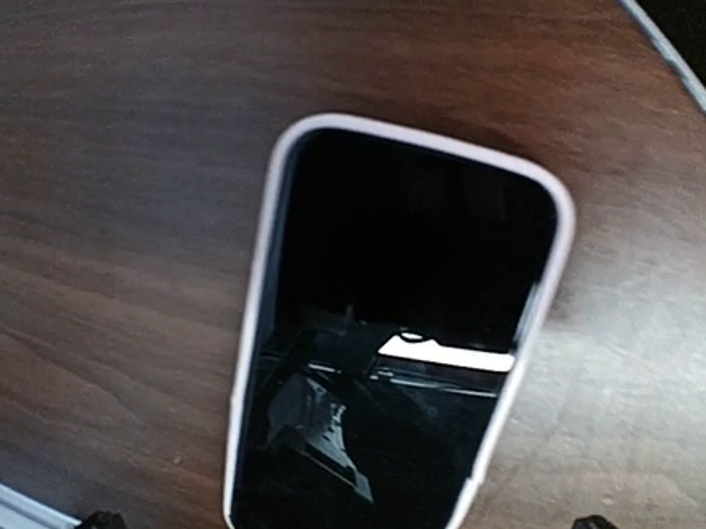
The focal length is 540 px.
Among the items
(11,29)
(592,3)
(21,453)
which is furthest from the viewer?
(21,453)

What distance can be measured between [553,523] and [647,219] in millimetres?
107

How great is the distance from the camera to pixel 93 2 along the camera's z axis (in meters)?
0.138

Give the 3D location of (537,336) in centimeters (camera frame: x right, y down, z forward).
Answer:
(5.2, 2.0, 14.3)

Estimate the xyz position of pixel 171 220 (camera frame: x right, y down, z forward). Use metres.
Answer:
(-0.054, -0.013, 0.155)

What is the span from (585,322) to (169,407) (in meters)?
0.139

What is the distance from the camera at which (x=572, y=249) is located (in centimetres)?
13.4

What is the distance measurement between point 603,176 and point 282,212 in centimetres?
8.3

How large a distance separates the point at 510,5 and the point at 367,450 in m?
0.130

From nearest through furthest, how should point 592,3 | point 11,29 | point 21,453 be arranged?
point 592,3 < point 11,29 < point 21,453

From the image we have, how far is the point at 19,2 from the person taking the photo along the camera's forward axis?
0.466 feet

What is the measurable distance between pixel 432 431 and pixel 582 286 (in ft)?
0.193

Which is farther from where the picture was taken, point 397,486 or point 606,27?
point 397,486

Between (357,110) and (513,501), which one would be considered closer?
(357,110)

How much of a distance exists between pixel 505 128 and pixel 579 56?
2.7 cm

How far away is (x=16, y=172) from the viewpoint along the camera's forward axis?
0.530ft

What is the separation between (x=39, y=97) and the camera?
0.496 feet

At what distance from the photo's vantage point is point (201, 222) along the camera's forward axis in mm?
153

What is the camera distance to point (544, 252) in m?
0.128

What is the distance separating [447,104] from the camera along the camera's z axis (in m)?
0.130

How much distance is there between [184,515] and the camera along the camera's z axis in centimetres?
19.5

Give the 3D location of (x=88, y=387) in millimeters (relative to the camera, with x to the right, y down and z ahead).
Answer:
(-101, 47, 184)

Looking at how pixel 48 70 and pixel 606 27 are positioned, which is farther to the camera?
pixel 48 70
